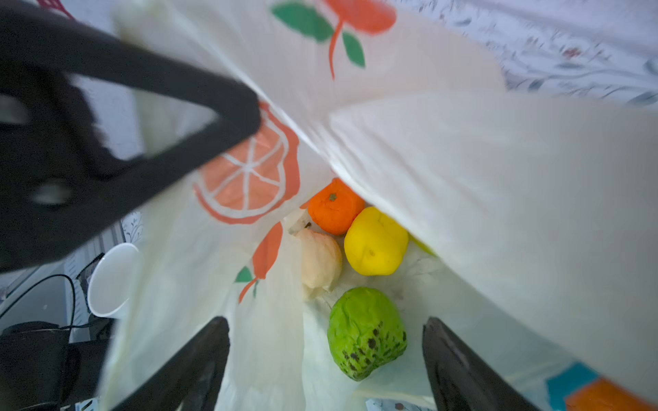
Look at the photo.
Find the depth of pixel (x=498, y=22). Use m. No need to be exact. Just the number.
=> 0.36
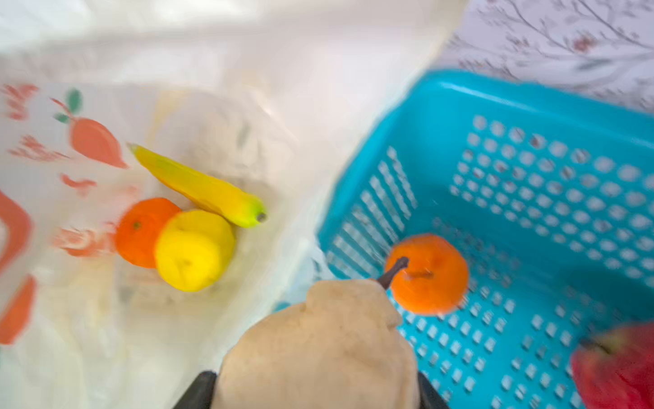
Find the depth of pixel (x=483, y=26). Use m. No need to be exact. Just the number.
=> 0.32
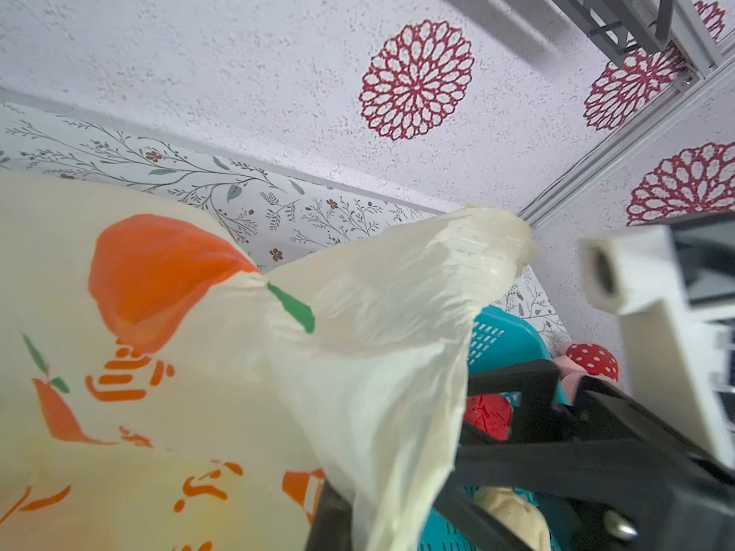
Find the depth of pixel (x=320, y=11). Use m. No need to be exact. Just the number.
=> 0.41
